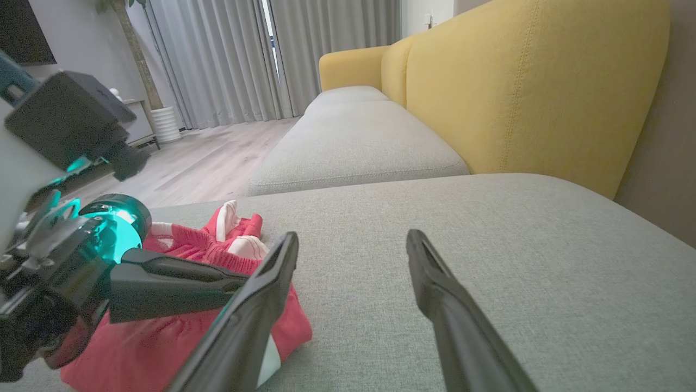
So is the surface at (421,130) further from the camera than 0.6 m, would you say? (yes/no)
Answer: yes
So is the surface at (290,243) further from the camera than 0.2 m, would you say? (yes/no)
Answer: no
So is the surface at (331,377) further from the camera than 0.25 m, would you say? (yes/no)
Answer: no
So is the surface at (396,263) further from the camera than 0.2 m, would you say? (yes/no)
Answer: yes
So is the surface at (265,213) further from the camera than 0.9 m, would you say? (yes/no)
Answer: no
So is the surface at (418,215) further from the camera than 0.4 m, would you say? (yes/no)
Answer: no
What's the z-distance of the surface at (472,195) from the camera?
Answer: 0.380 m
